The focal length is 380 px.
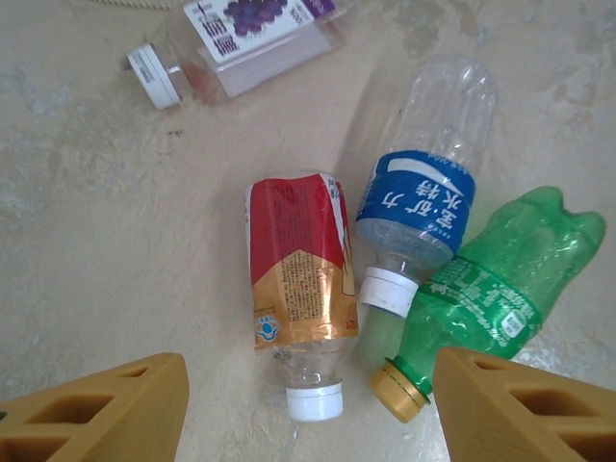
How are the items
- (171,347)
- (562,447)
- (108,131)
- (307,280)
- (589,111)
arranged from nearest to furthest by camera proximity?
(562,447), (307,280), (171,347), (108,131), (589,111)

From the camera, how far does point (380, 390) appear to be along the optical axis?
19.9cm

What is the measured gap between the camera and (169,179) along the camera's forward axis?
26.5 centimetres

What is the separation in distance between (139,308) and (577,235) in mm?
266

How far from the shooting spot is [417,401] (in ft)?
0.642

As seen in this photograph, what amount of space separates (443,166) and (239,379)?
0.175m

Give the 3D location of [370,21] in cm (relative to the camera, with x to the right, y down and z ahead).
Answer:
(5.4, -17.0, 30.6)

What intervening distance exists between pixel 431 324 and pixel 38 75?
0.328 m

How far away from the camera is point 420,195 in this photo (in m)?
0.200

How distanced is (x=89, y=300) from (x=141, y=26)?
0.215m

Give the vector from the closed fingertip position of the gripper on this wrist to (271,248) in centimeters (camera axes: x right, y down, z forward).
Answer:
(-1.8, -2.4, 10.4)

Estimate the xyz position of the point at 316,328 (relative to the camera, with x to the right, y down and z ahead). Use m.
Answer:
(0.006, 0.050, 0.189)

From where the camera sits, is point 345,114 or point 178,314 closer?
point 178,314

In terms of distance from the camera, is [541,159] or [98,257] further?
[541,159]

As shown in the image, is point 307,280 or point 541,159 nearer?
point 307,280

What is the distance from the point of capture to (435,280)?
215mm

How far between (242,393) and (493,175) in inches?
9.11

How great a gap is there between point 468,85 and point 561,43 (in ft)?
0.509

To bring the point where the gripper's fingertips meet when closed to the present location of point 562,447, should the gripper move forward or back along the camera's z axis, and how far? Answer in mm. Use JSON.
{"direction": "back", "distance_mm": 41}

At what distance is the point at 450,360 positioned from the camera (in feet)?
0.271

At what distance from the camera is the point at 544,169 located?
10.95 inches

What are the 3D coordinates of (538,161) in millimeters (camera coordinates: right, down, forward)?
(176, -51, 280)

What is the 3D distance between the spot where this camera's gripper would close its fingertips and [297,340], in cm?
9.8

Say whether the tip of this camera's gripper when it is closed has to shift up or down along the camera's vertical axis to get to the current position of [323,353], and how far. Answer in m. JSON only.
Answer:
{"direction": "down", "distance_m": 0.031}

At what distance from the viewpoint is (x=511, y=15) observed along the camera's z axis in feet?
1.028

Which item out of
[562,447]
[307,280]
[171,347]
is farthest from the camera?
[171,347]

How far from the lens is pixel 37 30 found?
0.956 ft
